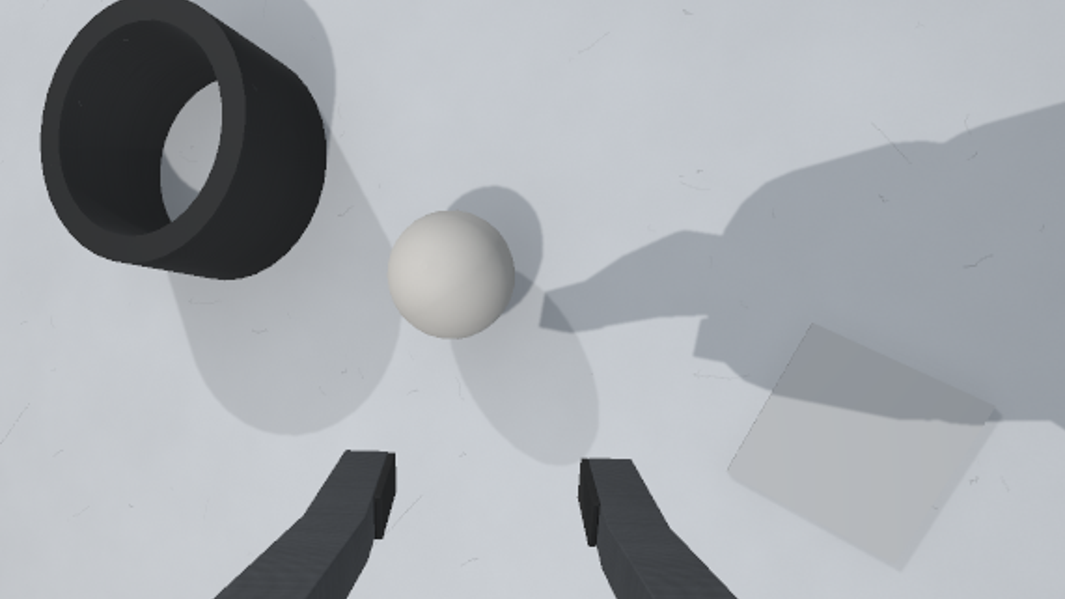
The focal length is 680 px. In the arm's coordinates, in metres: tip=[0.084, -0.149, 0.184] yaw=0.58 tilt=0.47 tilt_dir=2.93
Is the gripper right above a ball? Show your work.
Ball: pixel (450, 275)
Spot straight below the gripper: (572, 439)
Gap right in the picture ~ -0.030 m
Gap up in the picture ~ 0.052 m
Picture right, in the arm's axes = (cos(yaw), sin(yaw)) = (cos(0.58), sin(0.58)) = (0.836, 0.548)
Picture up, in the arm's axes = (-sin(yaw), cos(yaw)) = (-0.548, 0.836)
Move = gap right * picture right + gap up * picture up = -0.030 * (0.836, 0.548) + 0.052 * (-0.548, 0.836) = (-0.054, 0.027) m
Goal = tip + move = (0.084, -0.149) + (-0.054, 0.027) = (0.030, -0.122) m
Distance to move = sqrt((-0.054)**2 + 0.027**2) = 0.060 m
Lined up (within 0.02 m)? 0.060 >= 0.02, so no
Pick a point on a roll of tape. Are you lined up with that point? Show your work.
Roll of tape: pixel (133, 120)
Spot straight below the gripper: (572, 439)
Gap right in the picture ~ -0.185 m
Gap up in the picture ~ 0.121 m
Picture right, in the arm's axes = (cos(yaw), sin(yaw)) = (cos(0.58), sin(0.58)) = (0.836, 0.548)
Picture up, in the arm's axes = (-sin(yaw), cos(yaw)) = (-0.548, 0.836)
Move = gap right * picture right + gap up * picture up = -0.185 * (0.836, 0.548) + 0.121 * (-0.548, 0.836) = (-0.221, 0.000) m
Goal = tip + move = (0.084, -0.149) + (-0.221, 0.000) = (-0.137, -0.149) m
Distance to move = sqrt((-0.221)**2 + 0.000**2) = 0.221 m
Lined up (within 0.02 m)? 0.221 >= 0.02, so no
